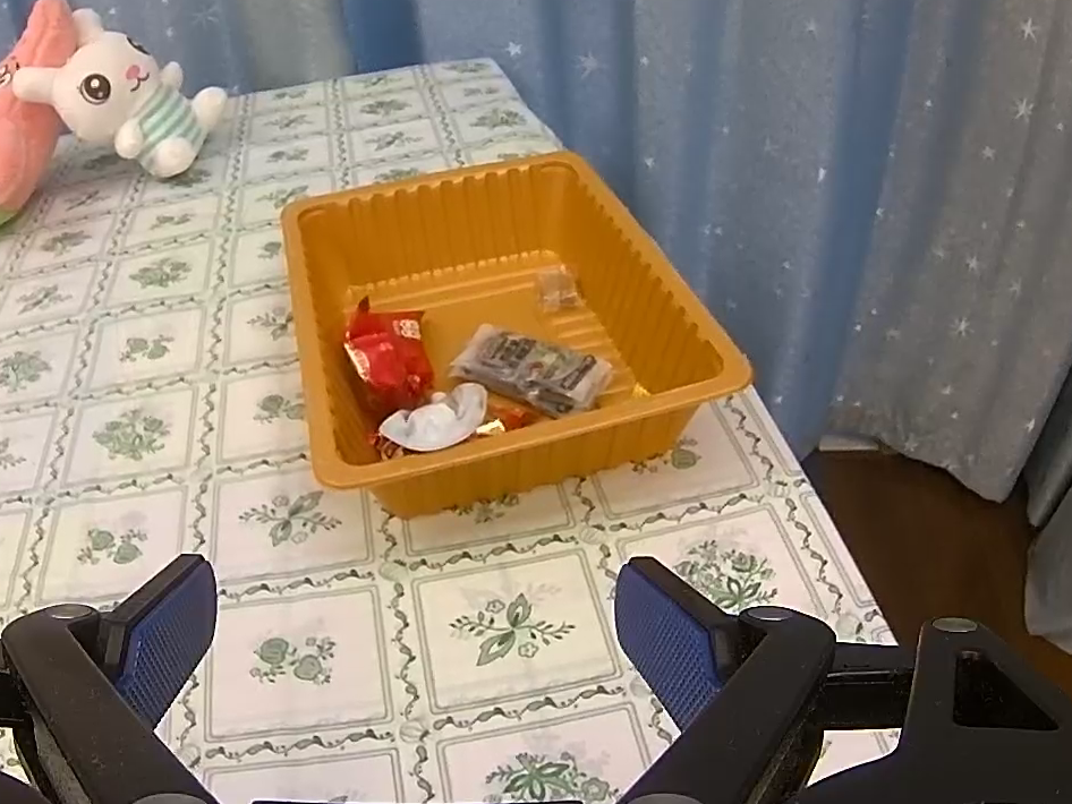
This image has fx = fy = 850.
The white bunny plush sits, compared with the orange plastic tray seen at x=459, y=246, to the left in the photo.
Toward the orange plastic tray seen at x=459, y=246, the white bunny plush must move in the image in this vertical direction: down.
